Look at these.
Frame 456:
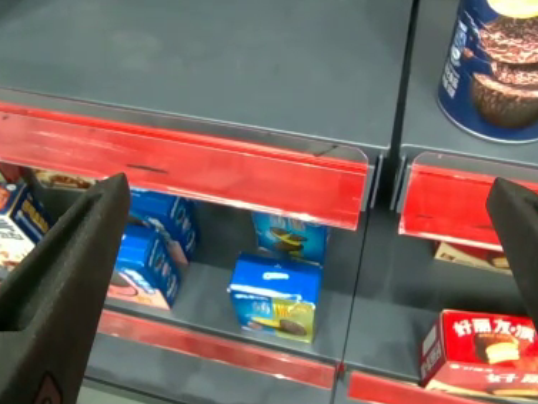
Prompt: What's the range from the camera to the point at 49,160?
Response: 30.1 centimeters

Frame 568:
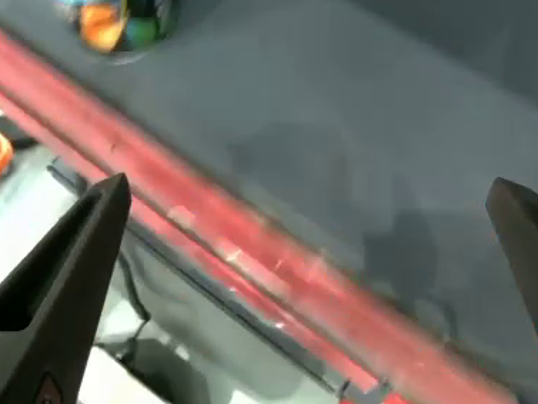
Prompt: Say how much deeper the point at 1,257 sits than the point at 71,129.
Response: 107.3 centimeters

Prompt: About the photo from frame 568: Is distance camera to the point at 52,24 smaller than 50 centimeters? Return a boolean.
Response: true

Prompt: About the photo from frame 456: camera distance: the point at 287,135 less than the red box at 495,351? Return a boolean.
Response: true

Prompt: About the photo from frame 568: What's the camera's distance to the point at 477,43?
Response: 29.8 centimeters

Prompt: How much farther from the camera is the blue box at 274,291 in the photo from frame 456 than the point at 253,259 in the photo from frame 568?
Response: 23.2 centimeters

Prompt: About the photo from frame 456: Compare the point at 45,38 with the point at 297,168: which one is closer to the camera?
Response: the point at 297,168

